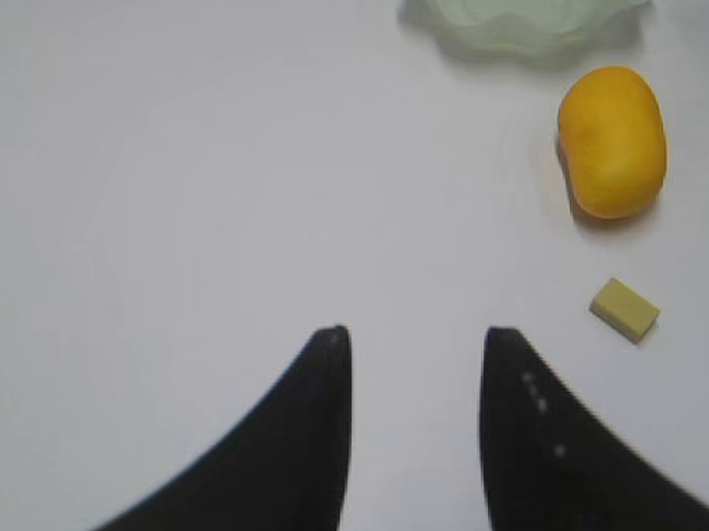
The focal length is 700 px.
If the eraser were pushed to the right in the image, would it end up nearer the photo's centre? no
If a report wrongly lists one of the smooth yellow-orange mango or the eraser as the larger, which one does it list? the eraser
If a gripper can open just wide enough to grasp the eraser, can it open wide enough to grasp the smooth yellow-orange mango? no
